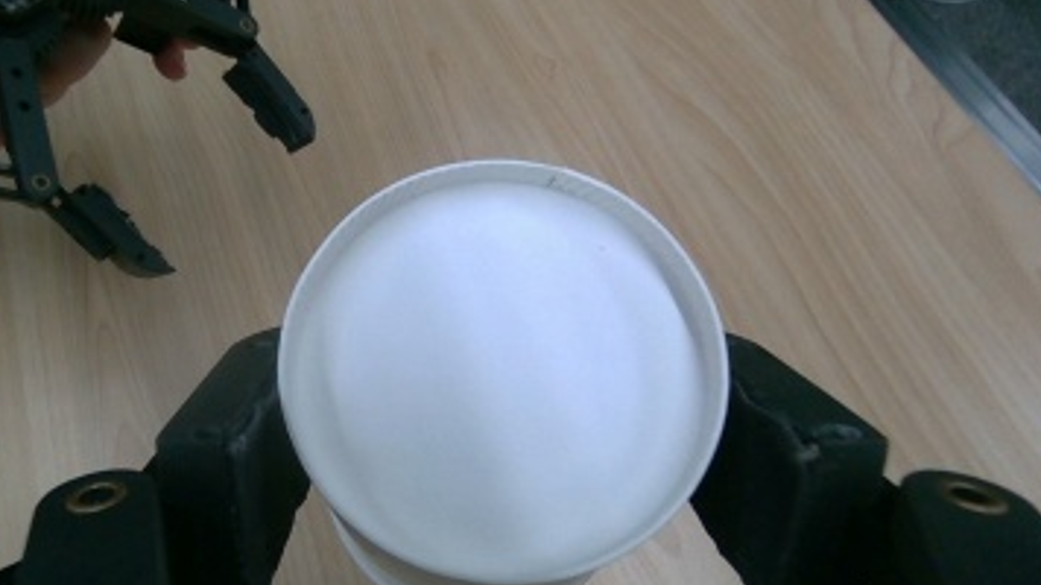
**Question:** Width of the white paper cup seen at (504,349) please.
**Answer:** 5.3 cm

